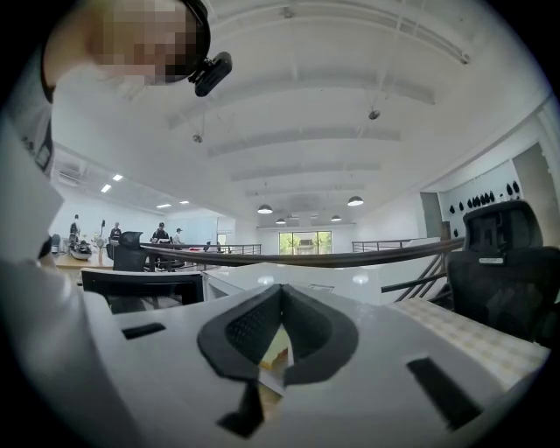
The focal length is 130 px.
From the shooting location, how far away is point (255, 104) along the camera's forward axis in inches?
84.36

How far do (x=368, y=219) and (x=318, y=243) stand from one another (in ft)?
9.17

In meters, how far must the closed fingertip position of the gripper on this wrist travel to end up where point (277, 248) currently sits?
6.88

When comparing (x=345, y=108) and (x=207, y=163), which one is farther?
(x=207, y=163)

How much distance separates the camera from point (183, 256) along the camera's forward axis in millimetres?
939

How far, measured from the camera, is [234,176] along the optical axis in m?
4.74

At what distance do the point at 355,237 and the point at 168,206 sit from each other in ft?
32.04

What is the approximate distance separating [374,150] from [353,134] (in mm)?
980

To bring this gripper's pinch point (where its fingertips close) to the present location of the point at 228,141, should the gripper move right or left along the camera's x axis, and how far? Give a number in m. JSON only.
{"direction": "left", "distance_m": 1.416}

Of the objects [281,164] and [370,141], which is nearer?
[370,141]

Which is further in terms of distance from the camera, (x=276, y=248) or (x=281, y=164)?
(x=276, y=248)

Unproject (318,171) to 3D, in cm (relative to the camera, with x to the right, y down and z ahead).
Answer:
(129.7, -165.0, 437.7)

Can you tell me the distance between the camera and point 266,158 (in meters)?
3.96

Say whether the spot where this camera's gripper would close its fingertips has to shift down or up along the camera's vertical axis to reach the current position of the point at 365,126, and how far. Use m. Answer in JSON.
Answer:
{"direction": "up", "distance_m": 2.297}

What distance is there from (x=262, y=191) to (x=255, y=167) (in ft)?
4.53

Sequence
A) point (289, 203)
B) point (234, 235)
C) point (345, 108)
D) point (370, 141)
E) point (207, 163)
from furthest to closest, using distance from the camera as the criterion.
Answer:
point (289, 203) > point (234, 235) > point (207, 163) > point (370, 141) > point (345, 108)

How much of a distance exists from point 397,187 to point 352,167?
1643 mm

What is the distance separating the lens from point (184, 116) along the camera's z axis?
194.6 cm

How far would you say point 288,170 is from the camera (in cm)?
447.9

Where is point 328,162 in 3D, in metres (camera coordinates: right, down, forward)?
(1.591, -1.899, 4.072)

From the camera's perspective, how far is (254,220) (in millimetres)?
7053

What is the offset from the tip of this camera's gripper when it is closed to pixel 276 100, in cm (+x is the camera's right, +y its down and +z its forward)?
(-7.3, -238.7, 195.9)

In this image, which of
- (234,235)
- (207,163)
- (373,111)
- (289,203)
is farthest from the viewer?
(289,203)

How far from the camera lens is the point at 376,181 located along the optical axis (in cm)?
442.1

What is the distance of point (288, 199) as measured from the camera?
20.678ft

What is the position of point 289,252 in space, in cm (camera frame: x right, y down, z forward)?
(43.3, 177.2, 683.3)

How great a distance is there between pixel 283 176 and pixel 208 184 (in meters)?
2.67
